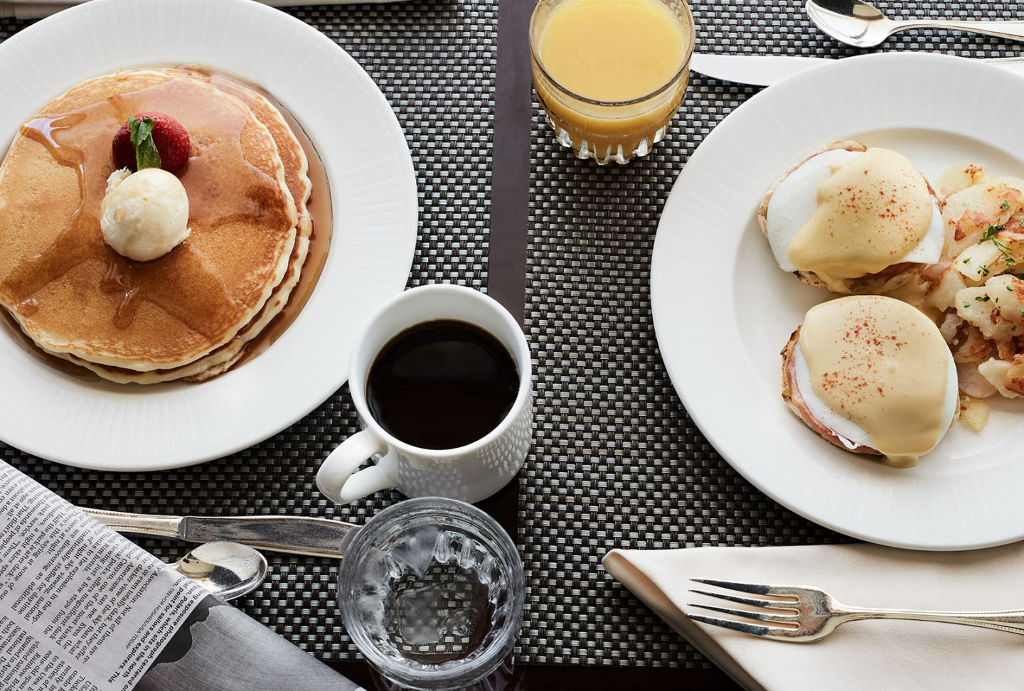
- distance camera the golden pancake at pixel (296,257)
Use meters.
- The golden pancake at pixel (296,257) sits about 0.698 m away.
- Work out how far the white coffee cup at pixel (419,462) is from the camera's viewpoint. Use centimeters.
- Depth: 60.5 cm.
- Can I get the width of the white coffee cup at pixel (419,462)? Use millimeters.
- Around 96 mm, I'd say.
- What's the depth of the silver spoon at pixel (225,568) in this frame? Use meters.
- Approximately 0.663 m.
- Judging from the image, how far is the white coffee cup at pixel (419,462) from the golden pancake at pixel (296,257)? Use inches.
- Somewhere around 6.2 in.
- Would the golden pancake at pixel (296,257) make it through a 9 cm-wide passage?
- no
